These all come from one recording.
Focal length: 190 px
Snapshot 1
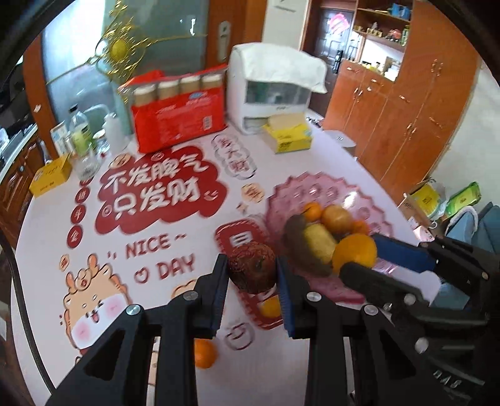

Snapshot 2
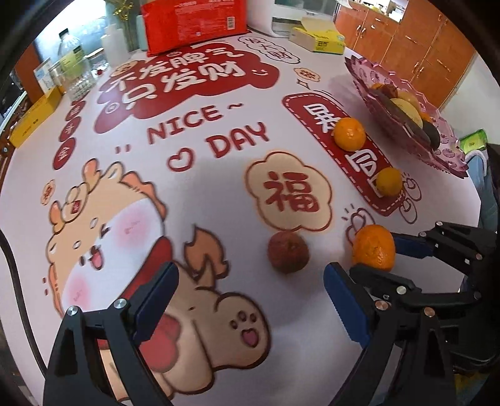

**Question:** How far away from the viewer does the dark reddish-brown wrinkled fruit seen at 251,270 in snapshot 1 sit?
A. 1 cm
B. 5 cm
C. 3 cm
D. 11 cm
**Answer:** D

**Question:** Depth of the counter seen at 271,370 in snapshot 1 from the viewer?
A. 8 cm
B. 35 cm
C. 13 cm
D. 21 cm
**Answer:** D

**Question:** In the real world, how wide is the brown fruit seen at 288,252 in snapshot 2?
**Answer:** 3 cm

